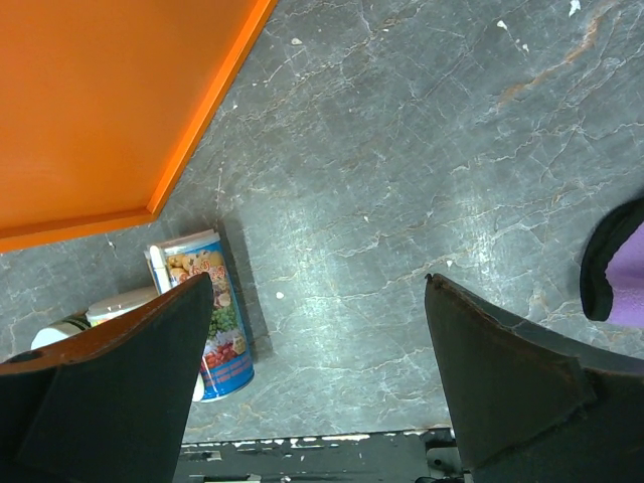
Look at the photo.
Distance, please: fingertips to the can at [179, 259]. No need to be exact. about 21 cm
